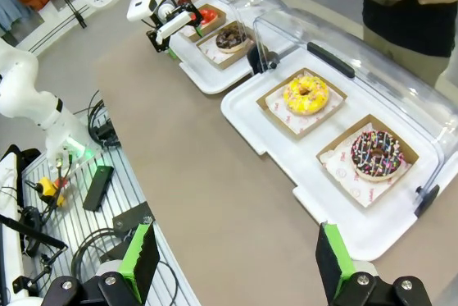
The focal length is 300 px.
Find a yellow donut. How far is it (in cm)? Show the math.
Location: (306, 93)
Endpoints: (283, 94), (328, 94)
Span in the image = 328 − 283 = 45 px
Physical span ≈ 9.3 cm
Distance from the camera = focal length × physical span / span in the image = 300 × 9.3 / 45 = 62.0 cm
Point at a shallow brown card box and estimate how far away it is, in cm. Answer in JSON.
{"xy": [260, 102], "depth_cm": 61.6}
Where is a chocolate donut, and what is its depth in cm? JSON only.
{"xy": [378, 157], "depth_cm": 45.5}
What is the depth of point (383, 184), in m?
0.449
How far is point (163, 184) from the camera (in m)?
0.613
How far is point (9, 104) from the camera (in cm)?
65.4
